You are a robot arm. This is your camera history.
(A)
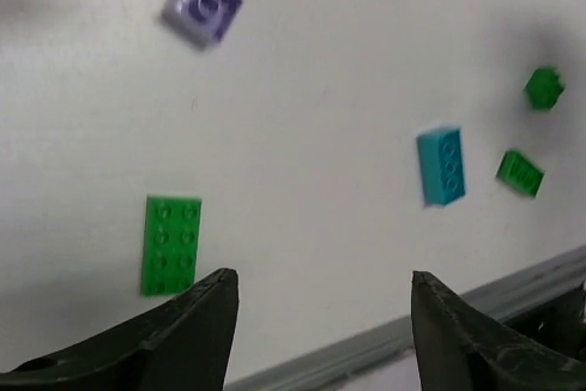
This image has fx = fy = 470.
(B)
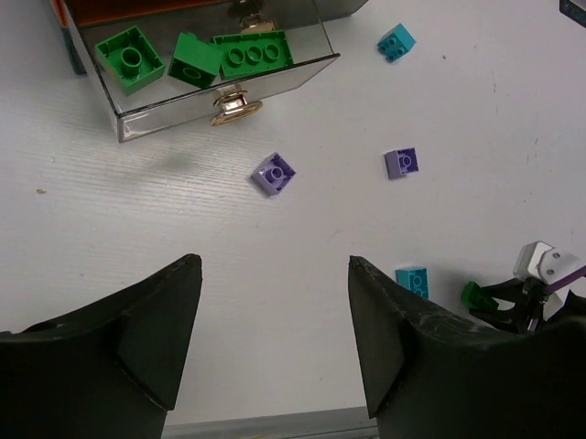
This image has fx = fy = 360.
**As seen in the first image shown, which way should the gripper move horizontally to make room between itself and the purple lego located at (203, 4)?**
Right

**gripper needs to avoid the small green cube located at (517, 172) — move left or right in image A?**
Left

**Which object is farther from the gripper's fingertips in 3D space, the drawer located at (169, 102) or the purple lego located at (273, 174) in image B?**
The purple lego

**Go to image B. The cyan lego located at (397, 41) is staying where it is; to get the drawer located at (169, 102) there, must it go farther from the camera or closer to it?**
Farther

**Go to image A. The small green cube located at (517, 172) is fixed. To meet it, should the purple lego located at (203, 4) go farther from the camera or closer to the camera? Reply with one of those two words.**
Farther

